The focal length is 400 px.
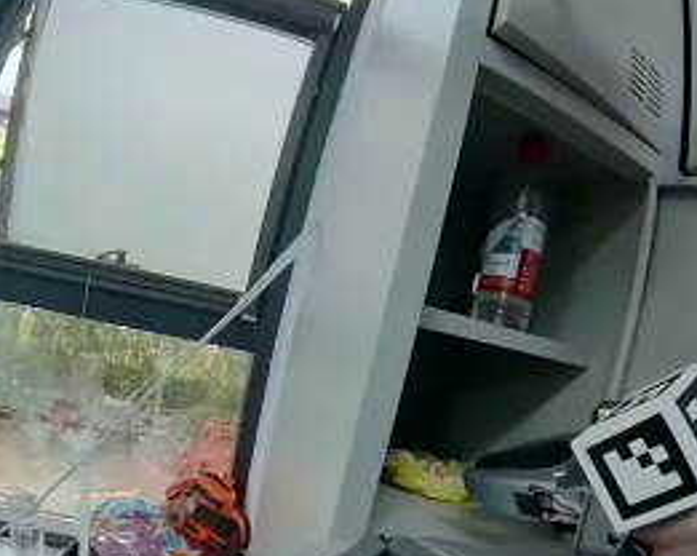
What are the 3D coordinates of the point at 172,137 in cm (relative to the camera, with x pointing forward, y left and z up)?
(102.3, 45.9, 37.5)

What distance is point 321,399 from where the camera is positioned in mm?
402

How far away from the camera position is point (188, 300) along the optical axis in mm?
949

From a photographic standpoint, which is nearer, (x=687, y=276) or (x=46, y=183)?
(x=687, y=276)

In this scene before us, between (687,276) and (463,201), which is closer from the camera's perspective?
(687,276)

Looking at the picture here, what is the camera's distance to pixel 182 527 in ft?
2.308

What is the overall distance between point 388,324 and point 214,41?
1.104m

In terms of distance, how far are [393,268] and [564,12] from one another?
1.015ft

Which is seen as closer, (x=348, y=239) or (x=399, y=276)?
(x=399, y=276)

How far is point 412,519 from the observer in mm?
352

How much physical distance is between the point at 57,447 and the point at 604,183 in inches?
52.29

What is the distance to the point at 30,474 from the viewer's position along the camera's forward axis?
2.891 feet

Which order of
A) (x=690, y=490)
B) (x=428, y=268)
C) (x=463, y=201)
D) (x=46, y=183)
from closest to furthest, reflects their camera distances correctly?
(x=690, y=490) → (x=428, y=268) → (x=463, y=201) → (x=46, y=183)

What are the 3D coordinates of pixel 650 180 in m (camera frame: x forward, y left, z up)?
(0.394, -0.339, 0.124)

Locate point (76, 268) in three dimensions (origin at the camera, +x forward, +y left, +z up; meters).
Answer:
(0.894, 0.656, 0.041)

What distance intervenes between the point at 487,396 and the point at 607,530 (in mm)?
406

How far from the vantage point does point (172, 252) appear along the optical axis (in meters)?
1.012

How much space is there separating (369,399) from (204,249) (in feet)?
2.771

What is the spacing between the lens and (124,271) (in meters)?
0.932

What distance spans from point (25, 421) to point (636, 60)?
4.717ft

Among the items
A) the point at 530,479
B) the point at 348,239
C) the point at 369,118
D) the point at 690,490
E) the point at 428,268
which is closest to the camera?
the point at 690,490

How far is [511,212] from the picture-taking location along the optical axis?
0.433 m

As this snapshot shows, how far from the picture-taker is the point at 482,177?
0.601 metres
